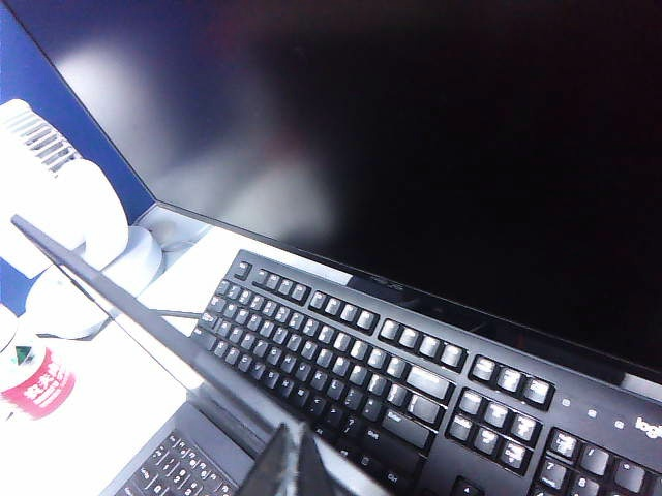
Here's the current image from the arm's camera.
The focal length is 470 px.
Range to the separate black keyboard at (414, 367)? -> Around 0.381 m.
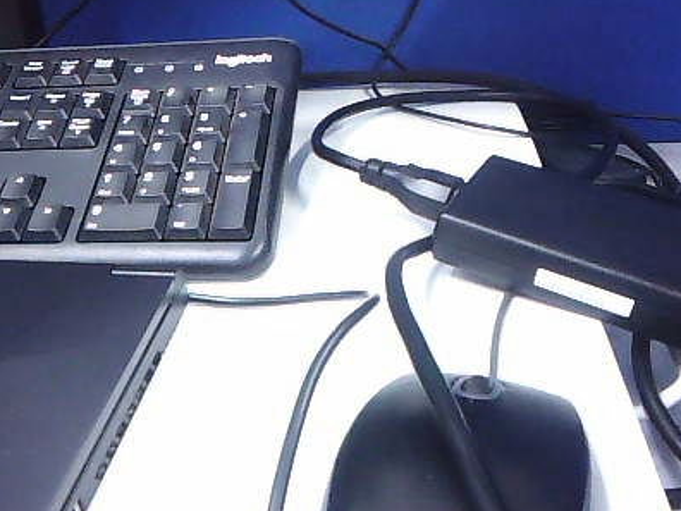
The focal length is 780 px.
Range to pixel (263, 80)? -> Around 0.379 m.
